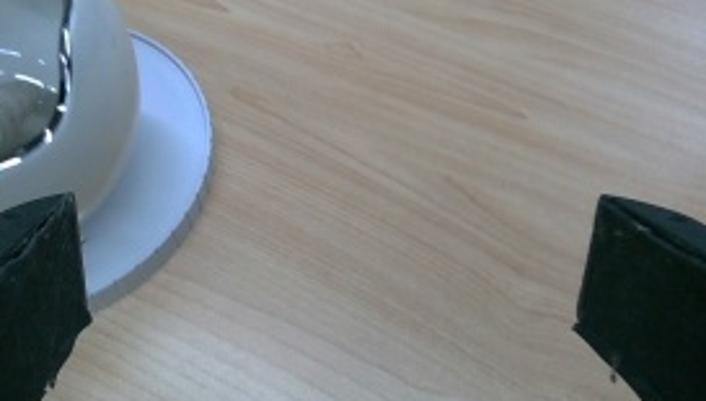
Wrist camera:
> The spot at (360, 138) vs the spot at (221, 296): is the first one farther from the camera?
(1) Yes
(2) No
(1) Yes
> is the spot at (151, 360) further away than 400 millimetres from cam
(1) Yes
(2) No
(2) No
> Would you say the spot at (554, 6) or the spot at (205, 151) is farther from the camera?
(1) the spot at (554, 6)
(2) the spot at (205, 151)
(1) the spot at (554, 6)
> Where along the depth axis is the spot at (337, 130), counting from the camera?
(1) 138 millimetres
(2) 281 millimetres
(2) 281 millimetres
> Tell me the distance from the camera to the spot at (314, 122).
(1) 557 millimetres
(2) 1104 millimetres
(3) 281 millimetres
(4) 142 millimetres
(3) 281 millimetres
